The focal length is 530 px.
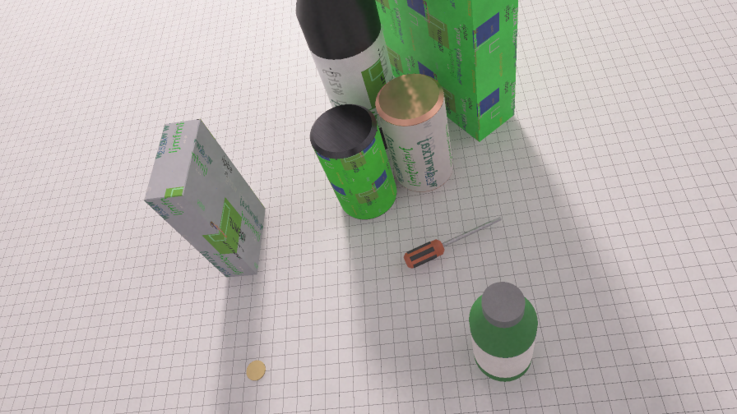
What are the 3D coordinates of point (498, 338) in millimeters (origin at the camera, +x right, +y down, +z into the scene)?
(95, 96, 383)

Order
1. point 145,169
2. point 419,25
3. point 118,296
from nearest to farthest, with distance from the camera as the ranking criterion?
point 419,25 → point 118,296 → point 145,169

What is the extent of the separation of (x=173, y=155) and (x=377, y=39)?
0.220 metres

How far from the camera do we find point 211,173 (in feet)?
1.622

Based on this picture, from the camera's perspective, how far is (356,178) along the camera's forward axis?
0.511m

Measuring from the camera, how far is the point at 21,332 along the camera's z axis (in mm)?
600

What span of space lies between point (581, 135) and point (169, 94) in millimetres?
564

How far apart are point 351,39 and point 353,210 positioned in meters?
0.178

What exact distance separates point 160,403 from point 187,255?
16.5 centimetres

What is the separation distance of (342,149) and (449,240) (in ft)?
0.483

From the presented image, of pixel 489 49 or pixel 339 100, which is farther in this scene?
pixel 339 100

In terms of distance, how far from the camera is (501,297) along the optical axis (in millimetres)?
373

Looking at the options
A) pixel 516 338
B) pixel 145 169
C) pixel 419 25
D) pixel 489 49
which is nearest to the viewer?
pixel 516 338

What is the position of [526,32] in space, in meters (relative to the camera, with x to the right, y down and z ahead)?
(0.205, -0.226, 0.679)

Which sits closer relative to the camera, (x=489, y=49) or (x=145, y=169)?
(x=489, y=49)

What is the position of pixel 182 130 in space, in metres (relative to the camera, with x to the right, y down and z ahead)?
(-0.170, -0.070, 0.480)

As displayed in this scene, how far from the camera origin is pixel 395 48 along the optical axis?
63.0 cm

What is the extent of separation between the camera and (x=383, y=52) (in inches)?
20.91

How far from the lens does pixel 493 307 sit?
0.370m

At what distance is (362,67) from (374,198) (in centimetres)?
13.2

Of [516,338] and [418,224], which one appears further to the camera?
[418,224]

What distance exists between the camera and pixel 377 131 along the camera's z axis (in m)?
0.496

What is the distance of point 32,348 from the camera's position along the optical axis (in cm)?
58.6
